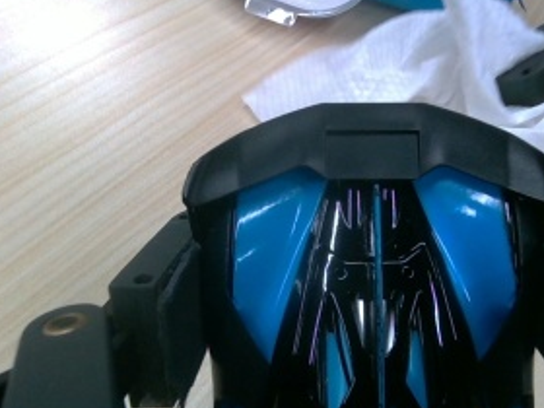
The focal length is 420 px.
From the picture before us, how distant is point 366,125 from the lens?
70 millimetres

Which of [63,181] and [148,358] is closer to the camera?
[148,358]

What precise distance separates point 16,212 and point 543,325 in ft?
0.58

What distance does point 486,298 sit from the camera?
6.9 centimetres

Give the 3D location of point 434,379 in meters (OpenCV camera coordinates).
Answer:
(0.028, 0.031, 0.071)

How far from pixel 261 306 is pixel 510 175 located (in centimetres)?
4.9

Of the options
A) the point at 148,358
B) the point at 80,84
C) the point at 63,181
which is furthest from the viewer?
the point at 80,84

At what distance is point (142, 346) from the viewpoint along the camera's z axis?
0.07 metres

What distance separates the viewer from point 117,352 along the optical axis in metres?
0.07

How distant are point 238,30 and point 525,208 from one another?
0.19m

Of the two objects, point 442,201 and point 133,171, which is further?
point 133,171

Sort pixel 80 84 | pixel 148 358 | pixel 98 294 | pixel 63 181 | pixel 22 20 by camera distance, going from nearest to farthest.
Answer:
pixel 148 358, pixel 98 294, pixel 63 181, pixel 80 84, pixel 22 20

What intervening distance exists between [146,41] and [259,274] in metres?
0.18

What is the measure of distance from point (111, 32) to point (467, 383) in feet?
0.74

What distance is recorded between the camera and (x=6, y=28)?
225 mm

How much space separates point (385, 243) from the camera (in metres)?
0.07

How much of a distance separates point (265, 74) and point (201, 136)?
49 mm

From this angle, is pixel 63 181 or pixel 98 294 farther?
pixel 63 181

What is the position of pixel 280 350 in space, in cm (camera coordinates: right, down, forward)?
(0.2, 2.5, 7.3)

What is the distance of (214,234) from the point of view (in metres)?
0.08

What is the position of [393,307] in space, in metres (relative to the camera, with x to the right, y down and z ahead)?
(0.021, 0.018, 0.071)

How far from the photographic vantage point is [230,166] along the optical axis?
0.07 meters

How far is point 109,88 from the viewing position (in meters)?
0.20
